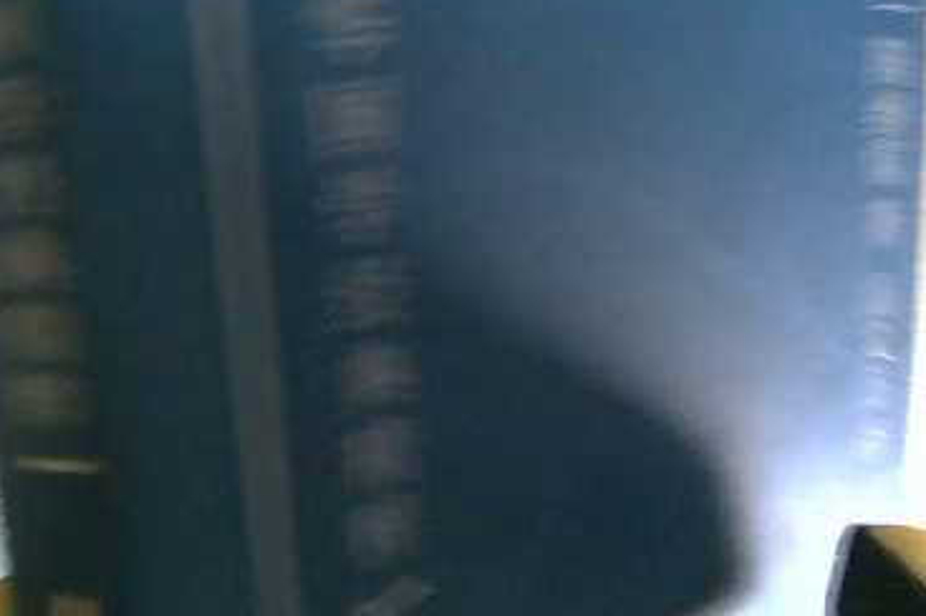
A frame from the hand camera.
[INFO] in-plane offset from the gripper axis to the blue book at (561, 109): right by 0.2 cm, up by 4.7 cm
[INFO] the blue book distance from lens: 7.2 cm
